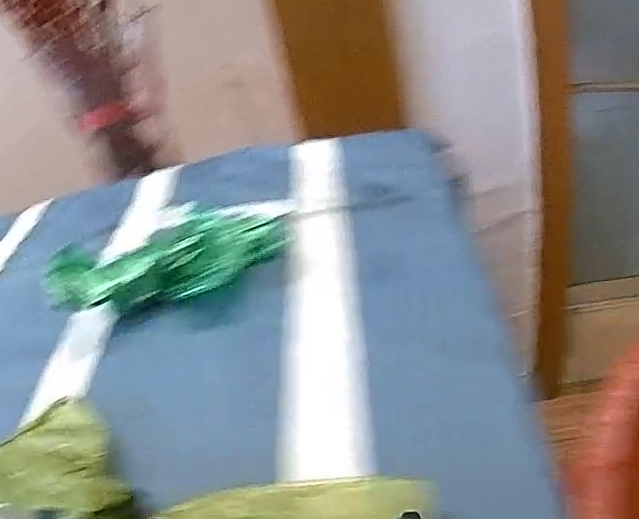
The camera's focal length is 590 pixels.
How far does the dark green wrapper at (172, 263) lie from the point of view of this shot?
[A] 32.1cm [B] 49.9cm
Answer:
A
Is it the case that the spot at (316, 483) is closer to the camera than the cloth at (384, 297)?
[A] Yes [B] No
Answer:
A
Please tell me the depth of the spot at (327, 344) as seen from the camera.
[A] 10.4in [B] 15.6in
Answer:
A
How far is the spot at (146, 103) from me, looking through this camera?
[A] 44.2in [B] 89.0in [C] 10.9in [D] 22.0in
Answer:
D
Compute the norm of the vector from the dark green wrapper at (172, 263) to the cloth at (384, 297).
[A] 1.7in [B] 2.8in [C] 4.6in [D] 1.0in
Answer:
C
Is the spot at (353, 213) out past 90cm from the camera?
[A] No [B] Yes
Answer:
A
